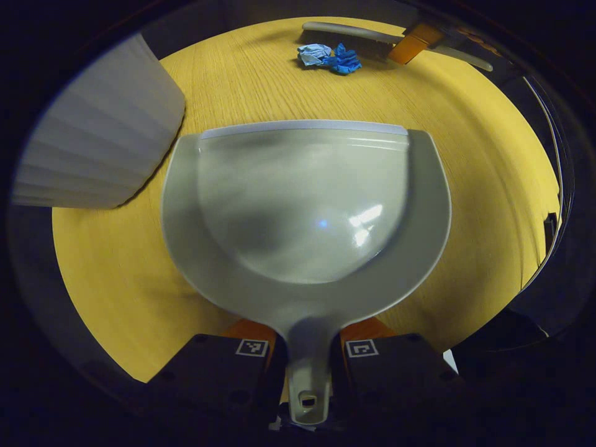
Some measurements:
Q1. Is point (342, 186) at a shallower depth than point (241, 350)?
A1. no

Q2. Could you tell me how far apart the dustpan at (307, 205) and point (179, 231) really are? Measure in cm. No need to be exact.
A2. about 9 centimetres

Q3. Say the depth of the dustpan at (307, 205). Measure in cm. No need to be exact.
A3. about 13 centimetres

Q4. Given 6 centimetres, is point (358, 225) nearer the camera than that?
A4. no

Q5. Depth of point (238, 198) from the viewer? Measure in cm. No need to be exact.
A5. about 13 centimetres

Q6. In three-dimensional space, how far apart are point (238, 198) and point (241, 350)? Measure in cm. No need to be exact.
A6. about 11 centimetres

